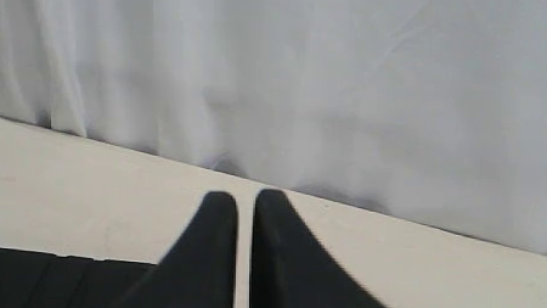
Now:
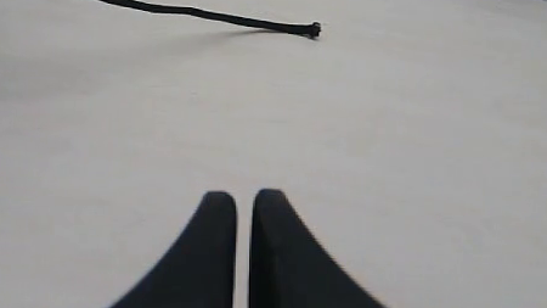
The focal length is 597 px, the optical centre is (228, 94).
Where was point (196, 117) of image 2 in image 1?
out of view
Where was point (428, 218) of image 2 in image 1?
out of view
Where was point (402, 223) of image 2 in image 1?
out of view
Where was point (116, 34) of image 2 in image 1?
out of view
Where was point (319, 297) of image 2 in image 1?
on the gripper
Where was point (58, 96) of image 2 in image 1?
out of view
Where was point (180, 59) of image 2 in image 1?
out of view
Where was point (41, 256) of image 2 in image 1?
out of view
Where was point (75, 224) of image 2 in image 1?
out of view
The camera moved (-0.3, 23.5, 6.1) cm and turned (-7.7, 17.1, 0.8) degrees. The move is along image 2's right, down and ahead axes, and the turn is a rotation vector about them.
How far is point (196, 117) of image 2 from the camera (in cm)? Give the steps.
Same point in image 1: out of view, so can't triangulate
Estimated depth ≈ 43.2 cm
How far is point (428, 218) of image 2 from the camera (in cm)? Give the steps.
Same point in image 1: out of view, so can't triangulate
Estimated depth ≈ 38.6 cm
